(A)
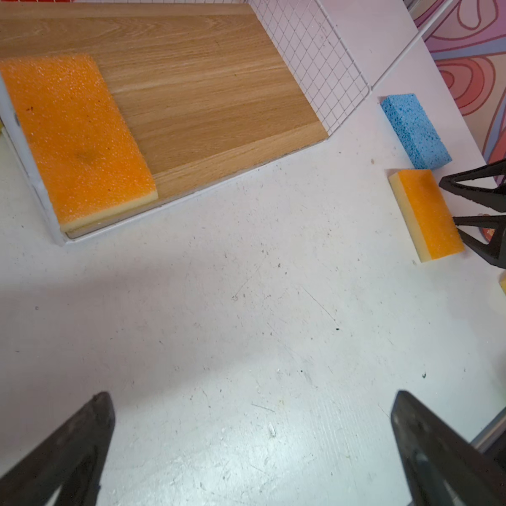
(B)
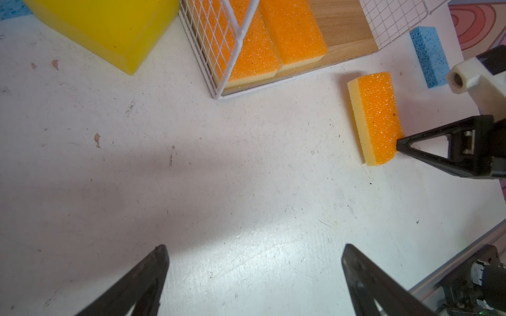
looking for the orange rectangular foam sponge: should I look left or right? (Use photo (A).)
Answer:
left
